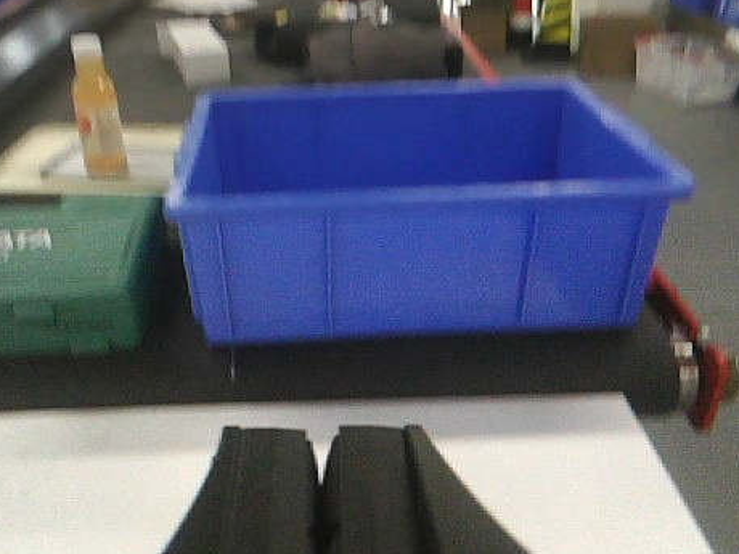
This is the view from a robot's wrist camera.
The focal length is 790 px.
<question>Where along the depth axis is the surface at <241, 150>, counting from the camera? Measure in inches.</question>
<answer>about 39.5in</answer>
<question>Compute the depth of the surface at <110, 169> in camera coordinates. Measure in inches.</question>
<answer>about 45.6in</answer>
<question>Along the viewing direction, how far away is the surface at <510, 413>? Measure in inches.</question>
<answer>about 29.6in</answer>
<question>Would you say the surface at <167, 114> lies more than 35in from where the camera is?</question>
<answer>yes</answer>
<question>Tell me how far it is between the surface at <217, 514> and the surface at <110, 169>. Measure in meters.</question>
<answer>about 1.141m</answer>
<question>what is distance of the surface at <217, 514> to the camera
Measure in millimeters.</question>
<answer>about 93mm</answer>
